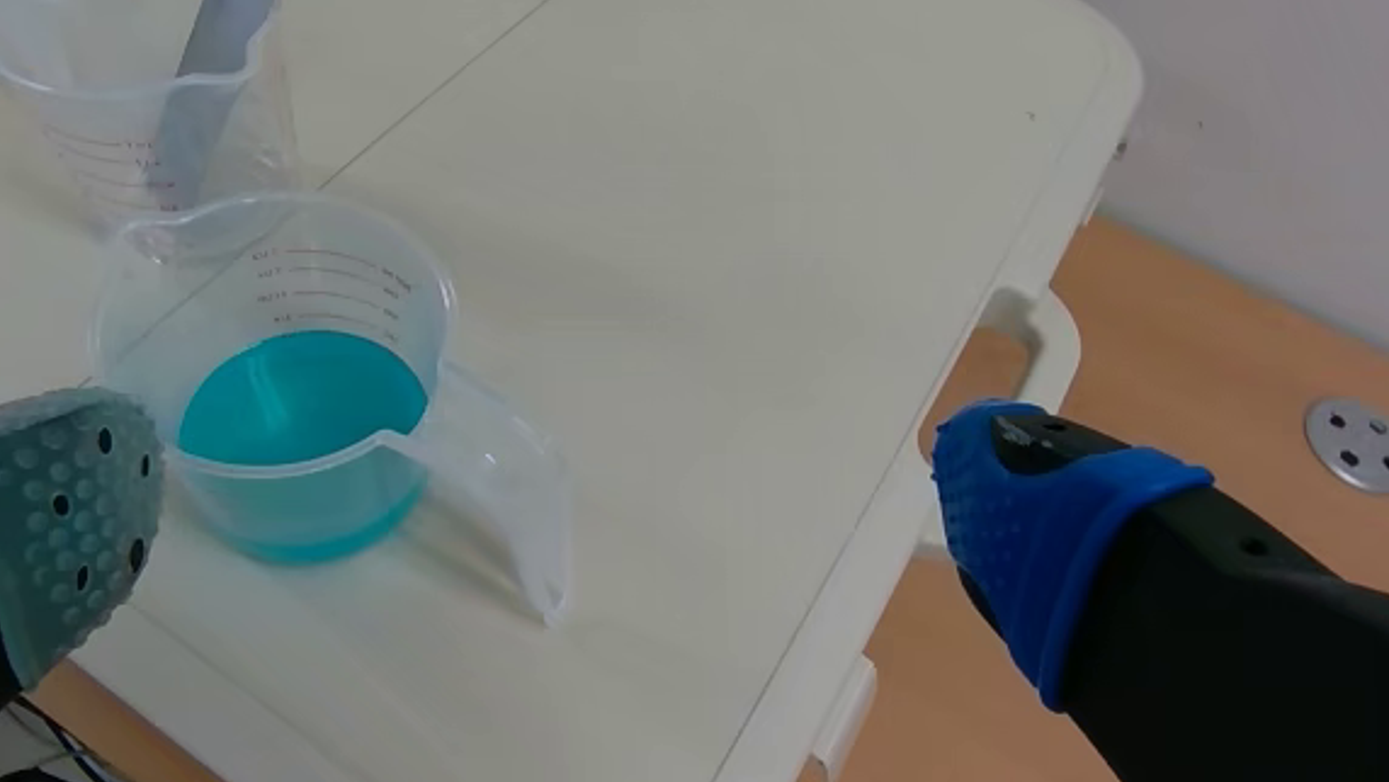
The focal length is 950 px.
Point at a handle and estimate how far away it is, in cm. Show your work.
Position in the image: (489, 457)
Opposite edges: (477, 512), (555, 446)
Apparent span = √((555 - 477)² + (512 - 446)²) = 102 px
Physical span ≈ 2.8 cm
Distance = focal length · physical span / apparent span = 950 · 2.8 / 102 = 26.1 cm
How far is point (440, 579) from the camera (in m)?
0.316
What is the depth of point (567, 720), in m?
0.298
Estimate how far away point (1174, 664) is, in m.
0.079
